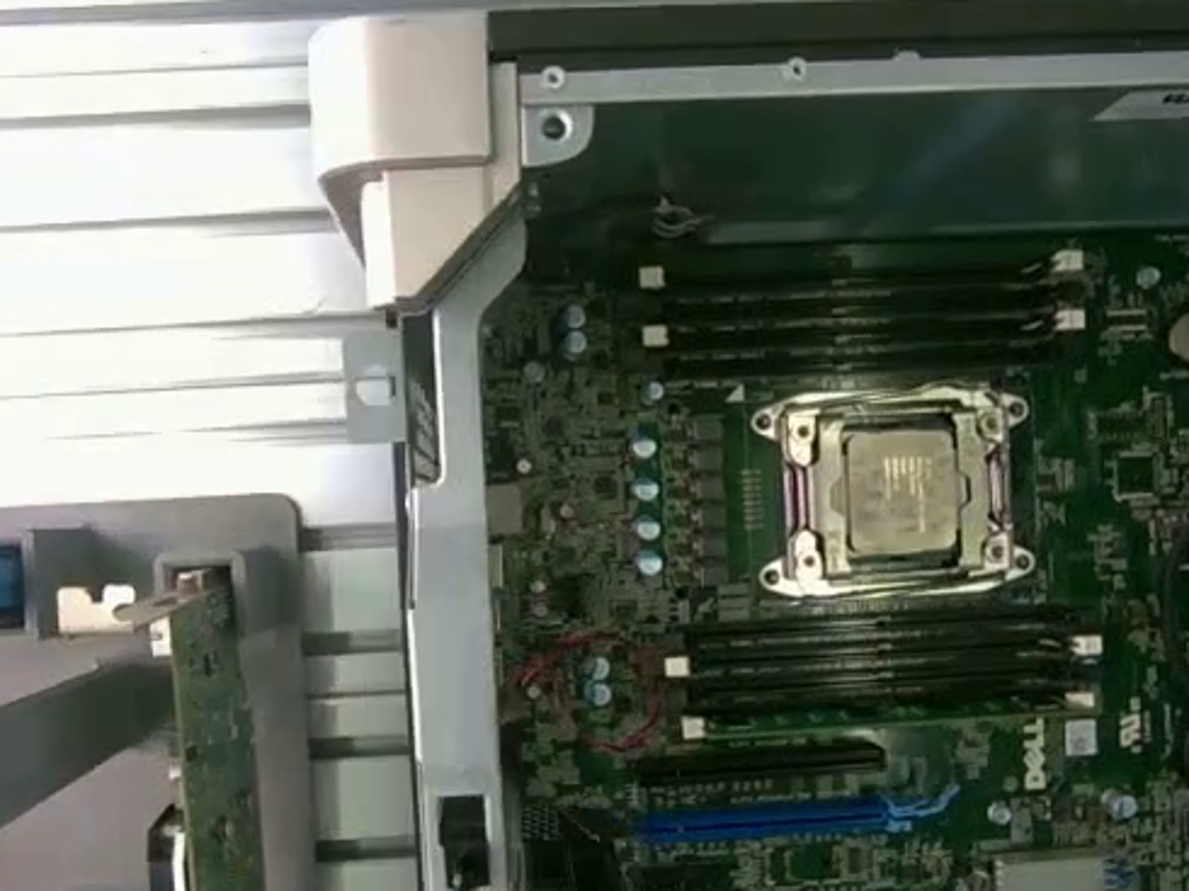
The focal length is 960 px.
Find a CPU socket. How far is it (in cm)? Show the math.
Position in the image: (896, 489)
Opposite edges: (784, 494), (1010, 486)
Span in pixels = sqrt((1010 - 784)^2 + (494 - 486)^2) = 226 px
Physical span: about 8.2 cm
Depth = focal length * physical span / span in pixels = 960 * 8.2 / 226 = 34.8 cm
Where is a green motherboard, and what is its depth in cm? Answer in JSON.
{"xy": [923, 748], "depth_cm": 35.0}
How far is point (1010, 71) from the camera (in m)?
0.196
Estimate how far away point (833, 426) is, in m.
0.340
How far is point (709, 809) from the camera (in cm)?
34.8
